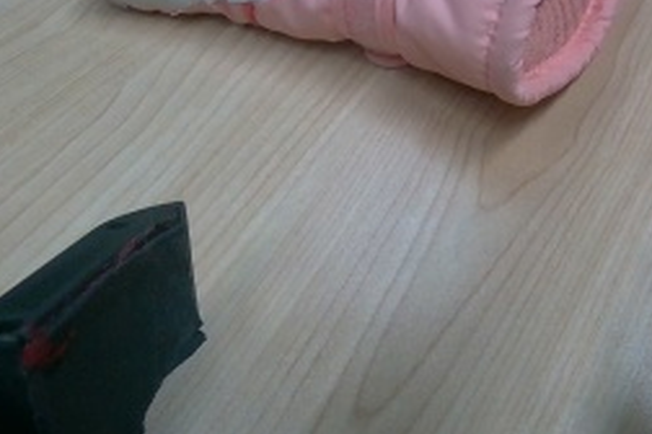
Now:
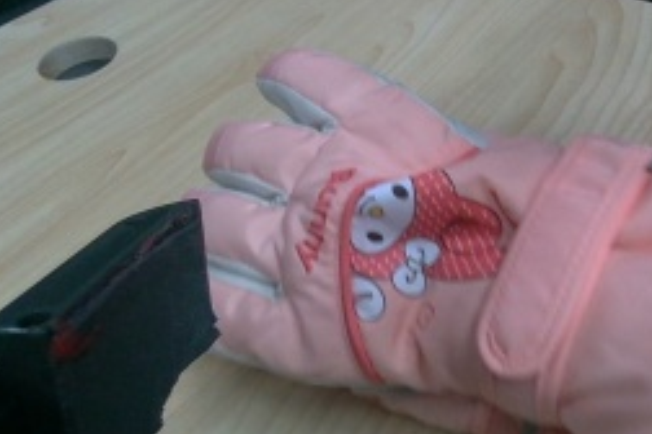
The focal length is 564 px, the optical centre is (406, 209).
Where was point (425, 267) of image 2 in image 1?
out of view
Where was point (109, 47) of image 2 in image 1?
out of view
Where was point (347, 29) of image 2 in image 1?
out of view
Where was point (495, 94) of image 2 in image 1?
out of view
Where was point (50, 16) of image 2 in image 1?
out of view
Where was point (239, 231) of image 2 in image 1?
out of view
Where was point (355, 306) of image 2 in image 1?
out of view
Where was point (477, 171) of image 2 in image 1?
out of view
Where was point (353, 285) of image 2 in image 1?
out of view
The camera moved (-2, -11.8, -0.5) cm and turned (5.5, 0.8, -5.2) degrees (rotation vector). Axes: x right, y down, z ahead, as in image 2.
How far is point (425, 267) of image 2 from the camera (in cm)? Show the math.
Match in image 1: out of view, so can't triangulate
Depth by eye ≈ 15.9 cm
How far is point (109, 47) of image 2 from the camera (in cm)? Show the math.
Match in image 1: out of view, so can't triangulate
Depth by eye ≈ 38.0 cm
